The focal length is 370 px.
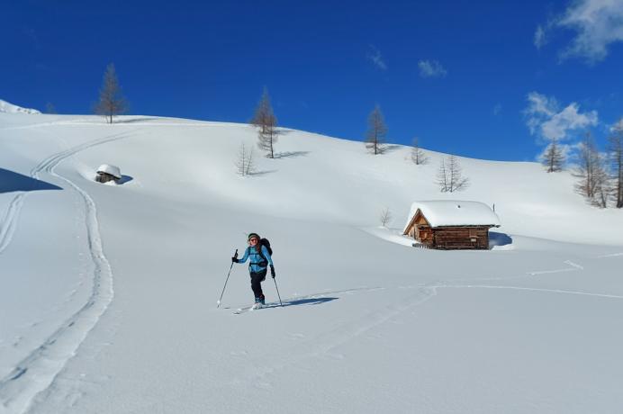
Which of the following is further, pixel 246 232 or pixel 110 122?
pixel 110 122

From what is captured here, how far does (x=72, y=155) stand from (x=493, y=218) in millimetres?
43602

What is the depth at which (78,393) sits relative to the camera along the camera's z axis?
3430mm

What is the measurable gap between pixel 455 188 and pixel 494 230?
1291 cm

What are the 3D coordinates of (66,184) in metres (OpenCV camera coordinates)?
(-18.03, -1.69, 26.94)

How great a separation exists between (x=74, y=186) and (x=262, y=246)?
79.7 ft

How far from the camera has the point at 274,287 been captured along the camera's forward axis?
11.1 meters

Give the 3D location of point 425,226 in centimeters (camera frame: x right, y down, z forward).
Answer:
(1011, 172, 3253)

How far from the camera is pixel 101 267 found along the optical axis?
10797mm

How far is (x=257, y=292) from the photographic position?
7926 millimetres

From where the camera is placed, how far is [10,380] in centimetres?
364

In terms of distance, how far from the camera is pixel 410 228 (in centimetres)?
3516

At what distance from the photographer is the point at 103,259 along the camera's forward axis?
475 inches

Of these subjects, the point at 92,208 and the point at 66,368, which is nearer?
the point at 66,368

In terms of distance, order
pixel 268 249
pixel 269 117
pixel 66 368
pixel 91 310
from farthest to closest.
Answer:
pixel 269 117, pixel 268 249, pixel 91 310, pixel 66 368

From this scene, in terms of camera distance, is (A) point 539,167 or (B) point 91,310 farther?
(A) point 539,167

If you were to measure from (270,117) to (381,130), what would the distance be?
18.3 meters

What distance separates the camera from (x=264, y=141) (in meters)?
54.1

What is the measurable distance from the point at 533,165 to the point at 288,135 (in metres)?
42.8

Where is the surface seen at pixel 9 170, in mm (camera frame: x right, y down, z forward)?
(-21452, -2590, 26031)

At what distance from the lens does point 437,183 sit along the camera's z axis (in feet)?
168

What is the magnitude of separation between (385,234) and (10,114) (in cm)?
6237

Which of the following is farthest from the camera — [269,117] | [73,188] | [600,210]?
[269,117]
